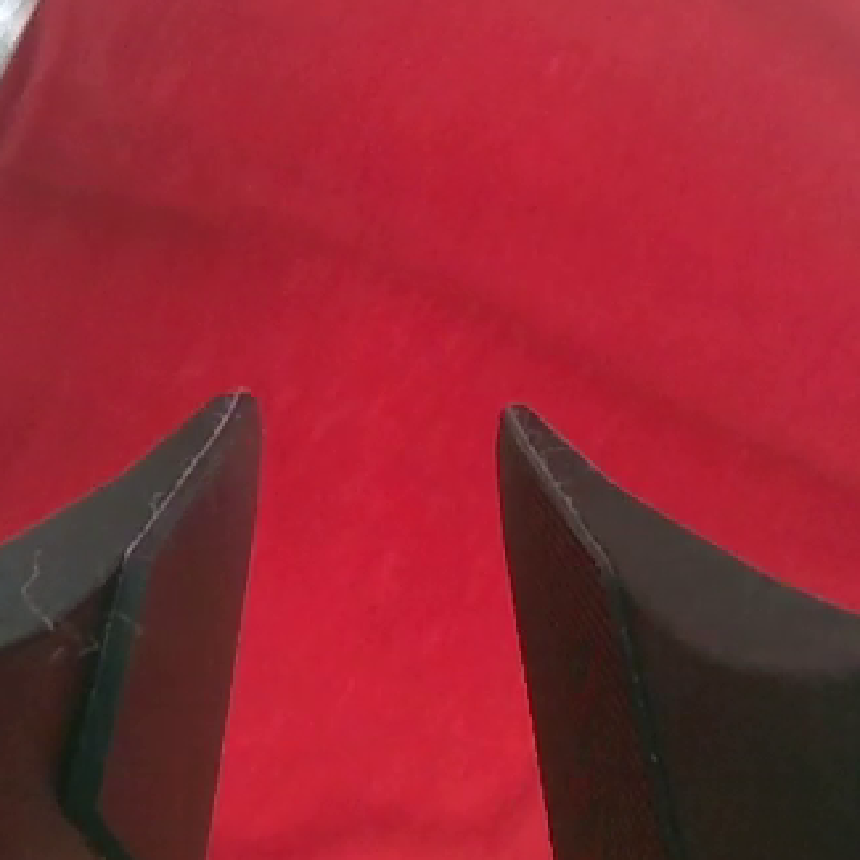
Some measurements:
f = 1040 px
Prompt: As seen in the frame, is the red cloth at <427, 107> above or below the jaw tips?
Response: above

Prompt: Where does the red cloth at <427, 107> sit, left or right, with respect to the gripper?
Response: right

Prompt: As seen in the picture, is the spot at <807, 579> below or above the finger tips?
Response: below

